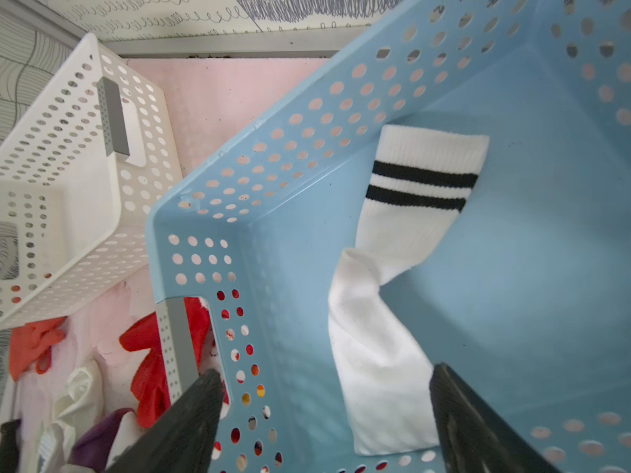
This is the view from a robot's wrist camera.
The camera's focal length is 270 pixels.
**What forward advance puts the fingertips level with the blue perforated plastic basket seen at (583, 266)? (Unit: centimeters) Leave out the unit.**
6.5

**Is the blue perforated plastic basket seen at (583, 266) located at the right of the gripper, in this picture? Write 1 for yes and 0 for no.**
1

